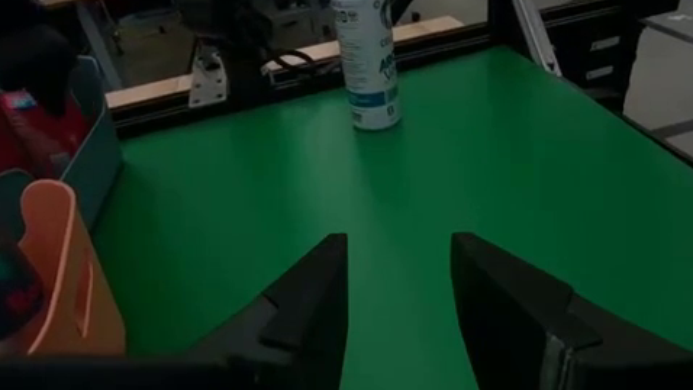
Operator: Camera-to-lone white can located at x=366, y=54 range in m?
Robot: About 0.470 meters from the camera.
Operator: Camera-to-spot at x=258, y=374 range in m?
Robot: About 0.044 meters from the camera.
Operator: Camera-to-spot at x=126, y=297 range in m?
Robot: About 0.377 meters from the camera.
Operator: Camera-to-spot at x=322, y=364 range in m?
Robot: About 0.074 meters from the camera.
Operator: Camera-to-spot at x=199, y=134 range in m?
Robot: About 0.576 meters from the camera.
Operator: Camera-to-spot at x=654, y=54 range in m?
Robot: About 2.334 meters from the camera.
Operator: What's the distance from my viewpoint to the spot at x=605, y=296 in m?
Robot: Close to 0.311 meters.
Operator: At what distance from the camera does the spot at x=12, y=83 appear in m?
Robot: Close to 0.368 meters.
